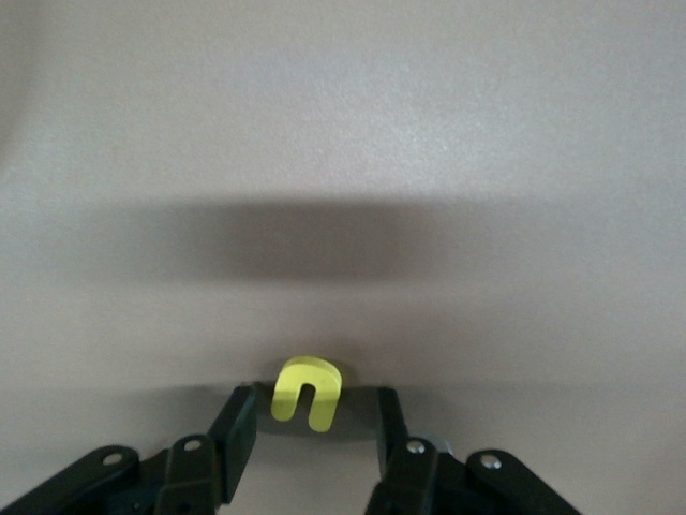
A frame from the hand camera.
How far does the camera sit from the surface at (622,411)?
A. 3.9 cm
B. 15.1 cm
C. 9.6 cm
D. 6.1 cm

B

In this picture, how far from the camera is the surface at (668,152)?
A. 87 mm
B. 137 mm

B

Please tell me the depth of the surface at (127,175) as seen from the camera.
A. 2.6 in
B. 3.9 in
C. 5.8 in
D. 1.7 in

C

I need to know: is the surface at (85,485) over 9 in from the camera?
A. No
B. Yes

A

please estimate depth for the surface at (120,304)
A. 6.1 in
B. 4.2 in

A

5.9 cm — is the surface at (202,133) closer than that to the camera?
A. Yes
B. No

B

